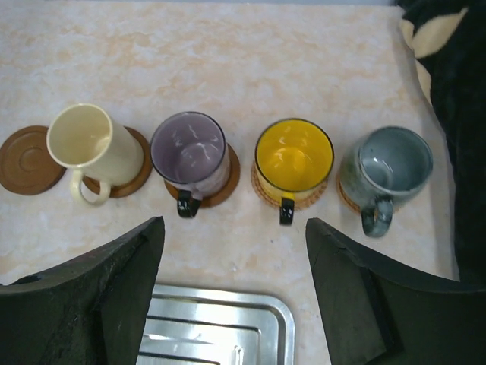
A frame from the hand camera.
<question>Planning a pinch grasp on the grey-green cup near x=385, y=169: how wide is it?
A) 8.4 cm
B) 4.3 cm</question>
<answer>A) 8.4 cm</answer>
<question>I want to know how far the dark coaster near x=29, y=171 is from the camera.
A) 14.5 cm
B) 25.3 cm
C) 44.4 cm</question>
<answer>C) 44.4 cm</answer>
